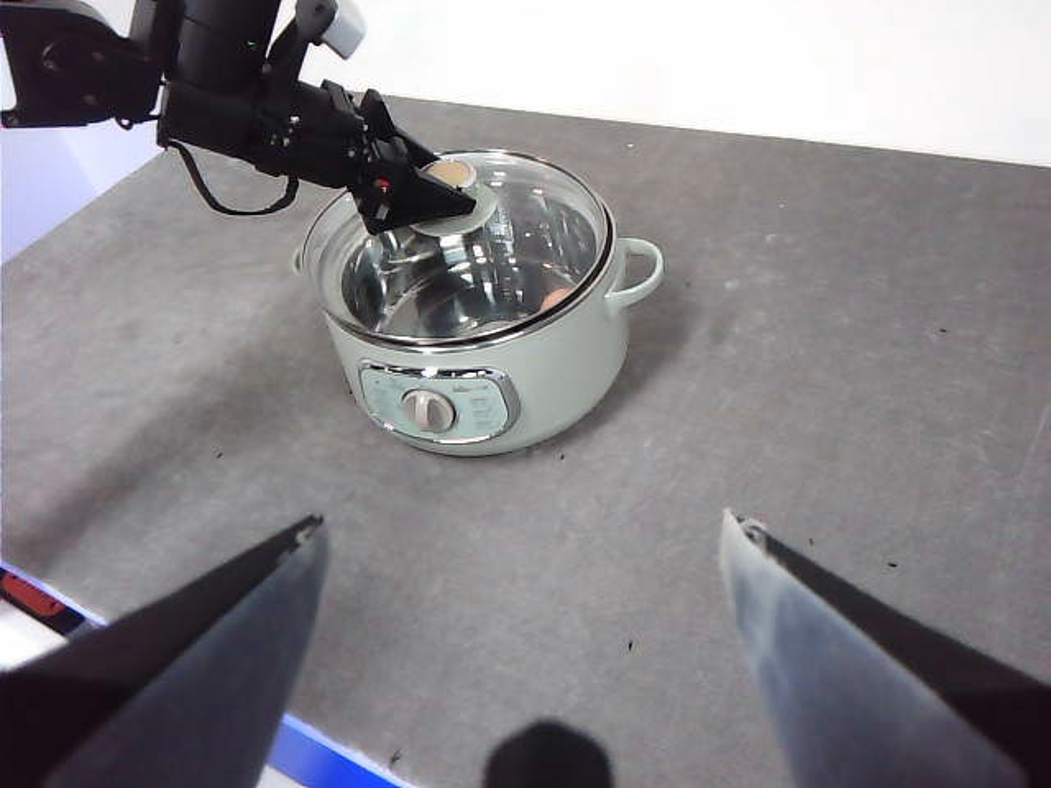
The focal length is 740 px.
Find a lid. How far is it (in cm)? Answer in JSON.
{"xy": [509, 230], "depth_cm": 65.0}
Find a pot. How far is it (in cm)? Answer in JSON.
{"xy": [493, 384], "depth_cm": 52.0}
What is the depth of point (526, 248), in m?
0.663
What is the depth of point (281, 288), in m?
0.799
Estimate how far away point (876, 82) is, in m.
0.806
